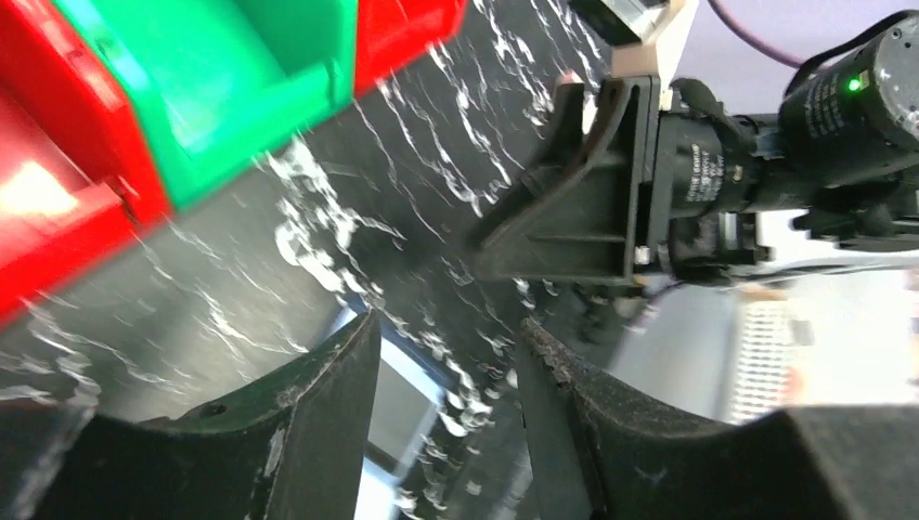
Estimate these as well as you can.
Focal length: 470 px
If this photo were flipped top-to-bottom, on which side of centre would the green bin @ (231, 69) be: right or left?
left

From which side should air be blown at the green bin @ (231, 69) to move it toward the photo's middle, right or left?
left

